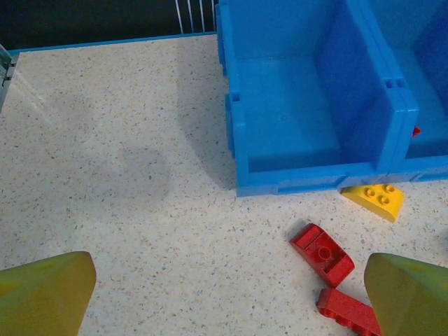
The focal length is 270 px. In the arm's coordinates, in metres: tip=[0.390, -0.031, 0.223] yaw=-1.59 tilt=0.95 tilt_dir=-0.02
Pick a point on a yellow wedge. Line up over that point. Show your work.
Yellow wedge: at (378, 199)
Going straight down, the gripper lands at: (229, 293)
Gap right in the picture ≈ 0.165 m
Gap up in the picture ≈ 0.095 m
Picture right, in the arm's axes = (cos(yaw), sin(yaw)) = (cos(-1.59), sin(-1.59)) = (-0.019, -1.000)
Picture up, in the arm's axes = (-sin(yaw), cos(yaw)) = (1.000, -0.019)
Move = gap right × picture right + gap up × picture up = 0.165 × (-0.019, -1.000) + 0.095 × (1.000, -0.019) = (0.092, -0.167) m
New position = tip + move = (0.390, -0.031) + (0.092, -0.167) = (0.482, -0.198) m
Length of the move = √(0.092² + (-0.167)²) = 0.191 m
Already lined up (within 0.02 m)? 0.191 ≥ 0.02, so no
